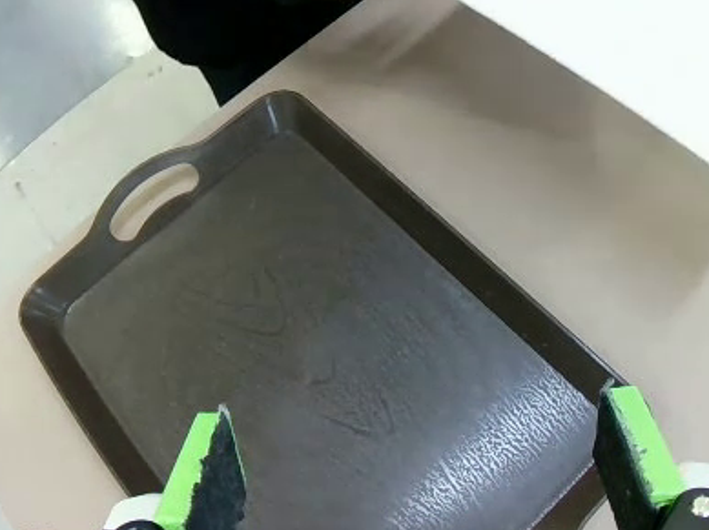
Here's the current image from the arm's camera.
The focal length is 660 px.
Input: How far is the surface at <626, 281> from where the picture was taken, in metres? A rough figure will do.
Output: ~0.45 metres
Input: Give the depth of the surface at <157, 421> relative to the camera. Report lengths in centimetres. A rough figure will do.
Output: ~45 centimetres
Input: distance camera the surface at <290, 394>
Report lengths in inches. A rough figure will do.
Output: ~18 inches
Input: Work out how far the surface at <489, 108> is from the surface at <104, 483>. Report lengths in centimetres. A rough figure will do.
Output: ~42 centimetres
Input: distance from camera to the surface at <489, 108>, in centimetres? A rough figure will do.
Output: ~52 centimetres
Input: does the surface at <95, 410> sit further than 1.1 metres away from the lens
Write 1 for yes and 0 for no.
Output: 0
